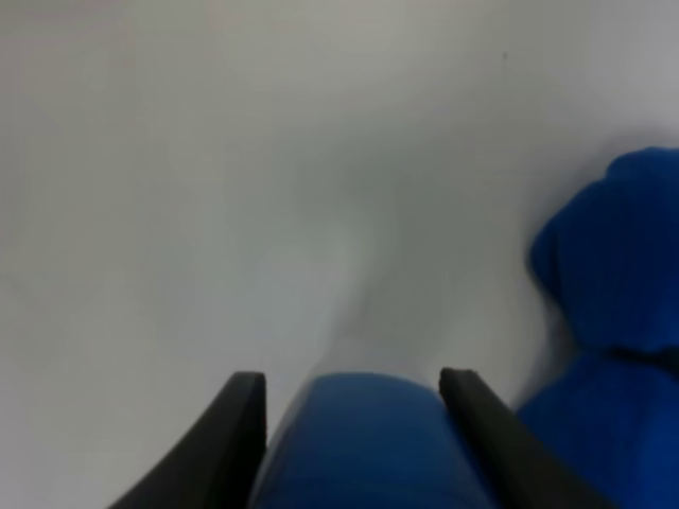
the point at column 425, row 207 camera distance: 11.0 inches
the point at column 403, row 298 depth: 10.7 inches
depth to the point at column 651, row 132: 11.3 inches
